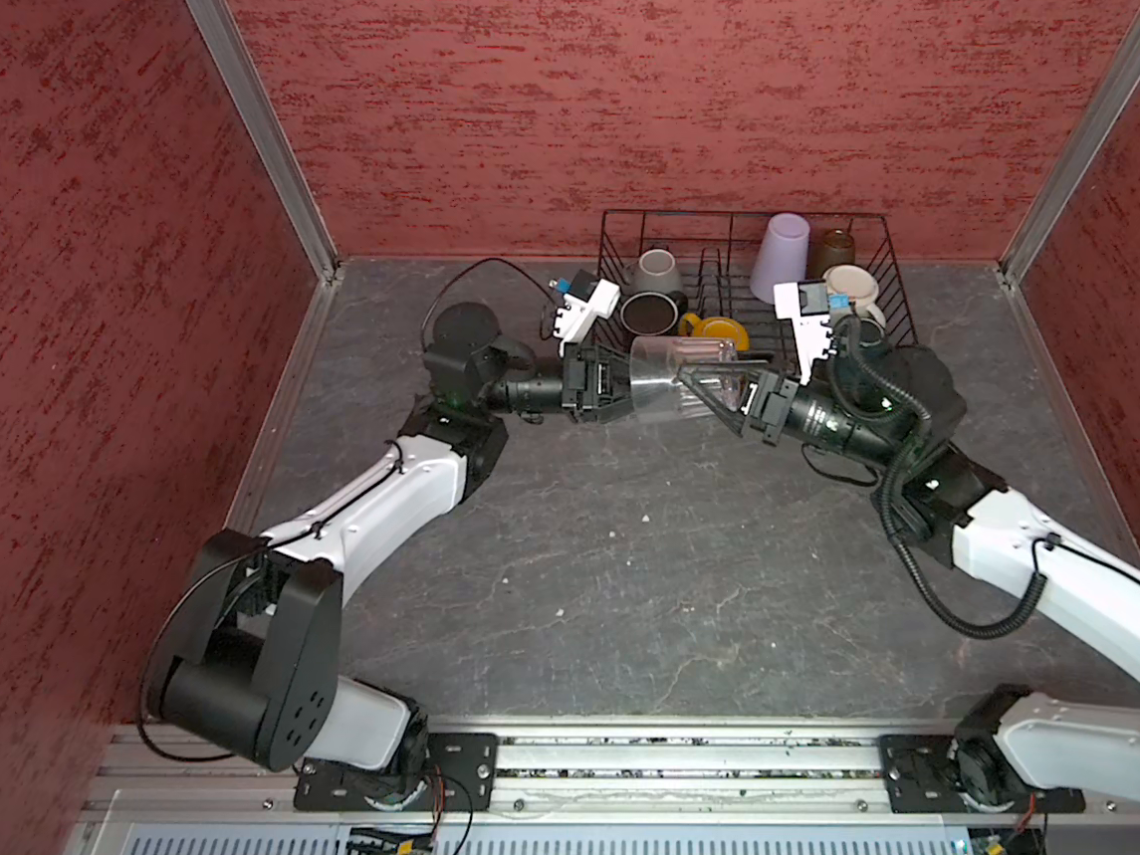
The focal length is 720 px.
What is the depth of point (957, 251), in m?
1.274
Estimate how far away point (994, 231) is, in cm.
123.0
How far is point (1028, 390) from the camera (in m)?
1.084
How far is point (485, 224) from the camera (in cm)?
122.0
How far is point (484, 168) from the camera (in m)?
1.126
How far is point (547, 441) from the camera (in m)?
1.015
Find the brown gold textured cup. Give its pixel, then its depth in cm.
(837, 246), 112.9 cm
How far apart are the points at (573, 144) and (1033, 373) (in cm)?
79.2
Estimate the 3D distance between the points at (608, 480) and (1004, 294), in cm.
75.8
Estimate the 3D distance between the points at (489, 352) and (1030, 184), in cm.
96.1
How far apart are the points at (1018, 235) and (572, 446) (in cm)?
83.6
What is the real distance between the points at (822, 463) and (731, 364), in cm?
44.8
